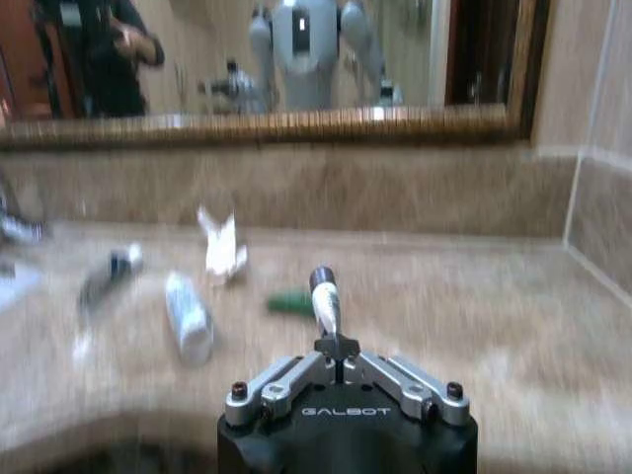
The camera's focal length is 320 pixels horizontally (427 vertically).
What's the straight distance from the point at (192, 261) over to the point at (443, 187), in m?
About 0.467 m, straight-line.
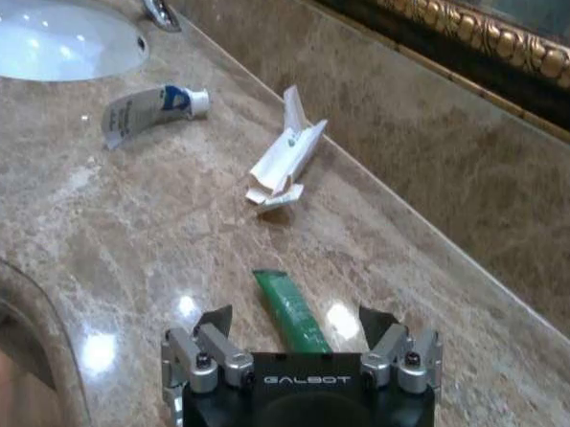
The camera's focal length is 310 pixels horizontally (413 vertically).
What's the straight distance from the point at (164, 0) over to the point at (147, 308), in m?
About 0.630 m, straight-line.
